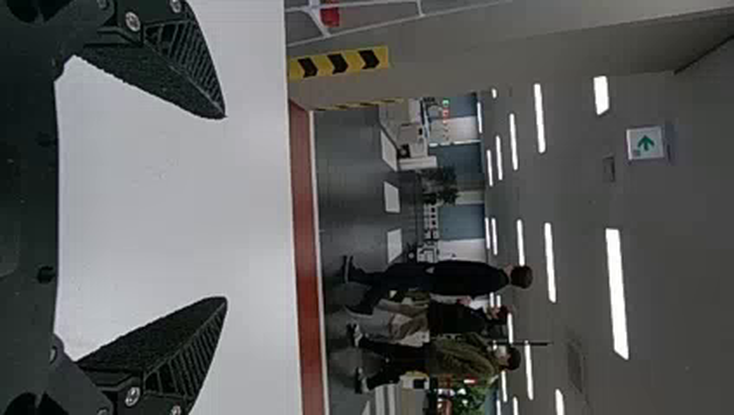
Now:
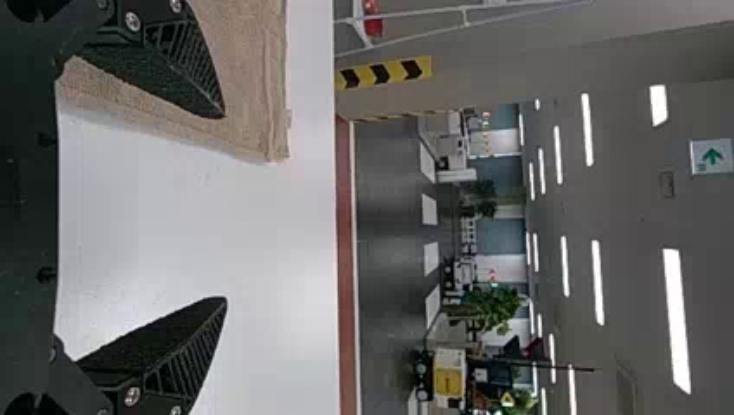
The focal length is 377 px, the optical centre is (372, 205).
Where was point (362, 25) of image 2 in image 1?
[318, 13]
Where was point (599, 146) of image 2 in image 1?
[550, 133]
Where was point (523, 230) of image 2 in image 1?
[483, 216]
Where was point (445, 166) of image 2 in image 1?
[407, 154]
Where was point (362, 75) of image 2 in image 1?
[320, 64]
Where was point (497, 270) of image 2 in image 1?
[458, 254]
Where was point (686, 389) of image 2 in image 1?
[624, 356]
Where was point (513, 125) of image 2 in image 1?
[471, 113]
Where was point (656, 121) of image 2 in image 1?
[599, 111]
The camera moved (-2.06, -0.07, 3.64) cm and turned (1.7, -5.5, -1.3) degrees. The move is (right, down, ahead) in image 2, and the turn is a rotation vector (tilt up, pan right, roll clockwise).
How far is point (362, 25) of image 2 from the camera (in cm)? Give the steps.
In image 1: (318, 13)
Lens distortion: small
Corrected for the turn = (318, 13) rotated by (-1.7, 5.5, 1.3) degrees = (359, 28)
Shift in x = 359 - 362 = -3 px, too small to triangulate
Depth ≈ 195.9 cm
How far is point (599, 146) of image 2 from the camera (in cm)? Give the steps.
In image 1: (550, 133)
Lens distortion: small
Corrected for the turn = (550, 133) rotated by (-1.7, 5.5, 1.3) degrees = (597, 146)
Shift in x = 597 - 599 = -2 px, too small to triangulate
Depth ≈ 542.8 cm
